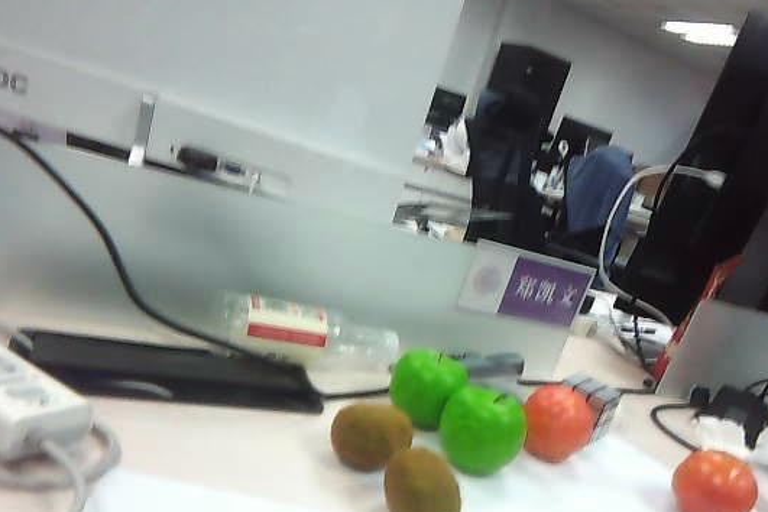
- Which direction of camera yaw, right or left, would take the power strip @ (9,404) farther from the middle of the image?
= right
- In a horizontally flipped copy of this photo, which side of the power strip would the kiwi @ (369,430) be on: left or right?
= left
- If you cropped inward from the left edge of this photo, which would be cut off first, the plastic bottle @ (304,334) or the fruit @ (420,483)?
= the plastic bottle
- Pushing the plastic bottle @ (304,334) in a straight line until it touches the fruit @ (420,483): which way does the plastic bottle @ (304,334) travel in the camera's view, right or left?
= right
- To bring the camera into contact with one of the plastic bottle @ (304,334) or the power strip, which needs less travel?
= the power strip
